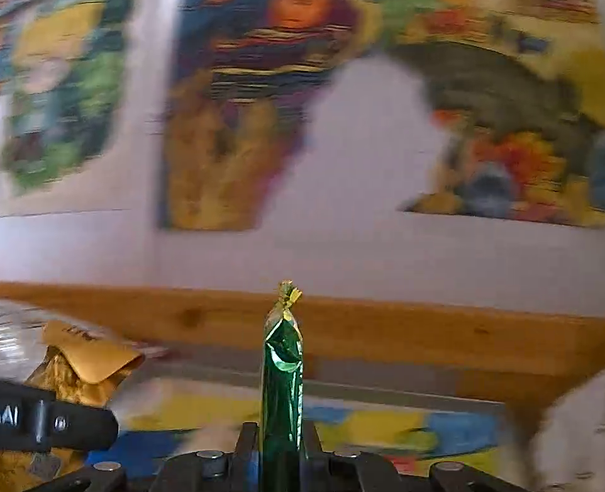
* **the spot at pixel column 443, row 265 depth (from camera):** 475 mm
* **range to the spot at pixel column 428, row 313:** 412 mm
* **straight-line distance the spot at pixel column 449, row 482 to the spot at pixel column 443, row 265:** 416 mm
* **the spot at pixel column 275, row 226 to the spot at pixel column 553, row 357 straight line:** 319 mm
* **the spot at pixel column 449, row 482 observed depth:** 78 mm
